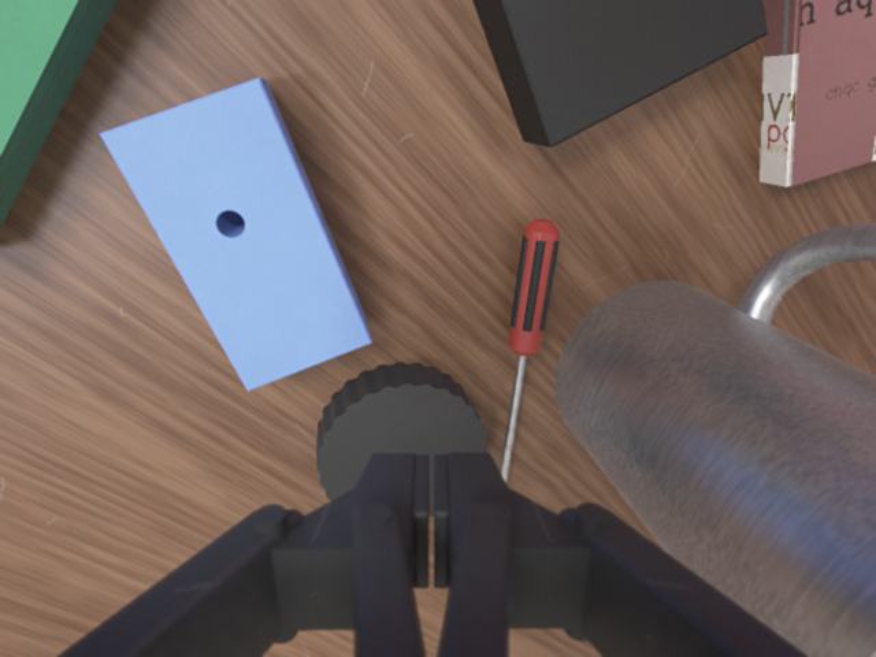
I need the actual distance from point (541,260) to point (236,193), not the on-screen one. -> 0.085 m.
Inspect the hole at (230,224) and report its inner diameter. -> 0.007 m.
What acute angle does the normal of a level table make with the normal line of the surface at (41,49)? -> 0°.
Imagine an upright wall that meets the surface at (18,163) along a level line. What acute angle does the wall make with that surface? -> 0°.
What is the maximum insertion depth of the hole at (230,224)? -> 0.013 m.
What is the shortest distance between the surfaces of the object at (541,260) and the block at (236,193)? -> 0.045 m.
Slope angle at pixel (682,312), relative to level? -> 90°.
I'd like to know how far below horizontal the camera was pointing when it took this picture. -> 63°.
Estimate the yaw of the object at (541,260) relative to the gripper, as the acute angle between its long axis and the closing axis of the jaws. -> 86°.
